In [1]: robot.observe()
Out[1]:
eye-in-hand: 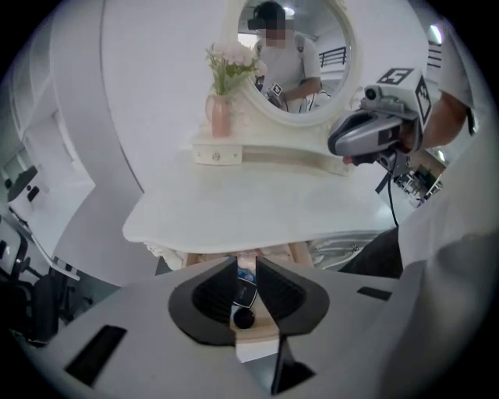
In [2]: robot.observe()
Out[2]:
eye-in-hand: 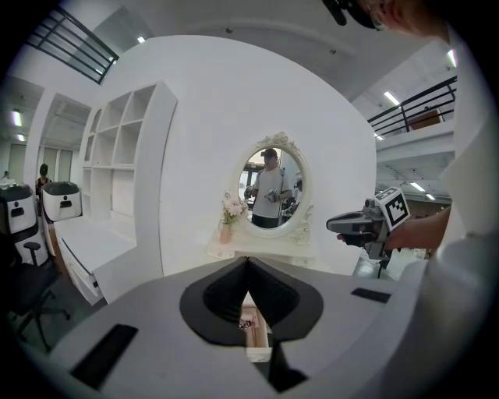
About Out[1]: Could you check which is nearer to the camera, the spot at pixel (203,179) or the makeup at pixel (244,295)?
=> the makeup at pixel (244,295)
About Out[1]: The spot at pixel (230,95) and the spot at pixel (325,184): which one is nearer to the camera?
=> the spot at pixel (230,95)
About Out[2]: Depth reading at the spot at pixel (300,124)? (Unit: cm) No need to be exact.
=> 74 cm
